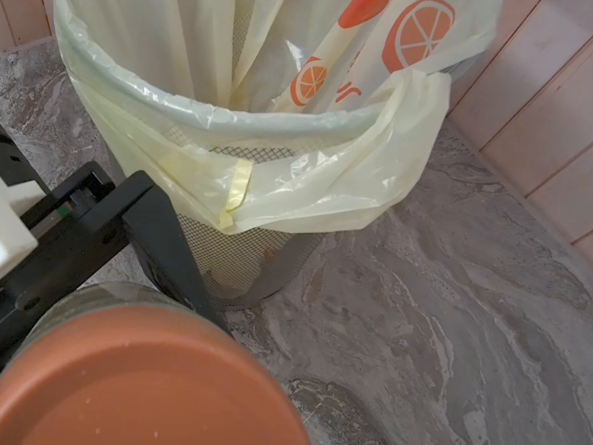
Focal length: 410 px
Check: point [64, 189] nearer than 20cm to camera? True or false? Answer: true
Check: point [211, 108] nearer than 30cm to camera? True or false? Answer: true
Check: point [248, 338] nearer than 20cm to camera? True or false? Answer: false
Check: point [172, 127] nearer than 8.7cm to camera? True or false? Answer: false
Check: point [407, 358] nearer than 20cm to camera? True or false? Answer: false
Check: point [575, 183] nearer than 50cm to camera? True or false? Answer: false
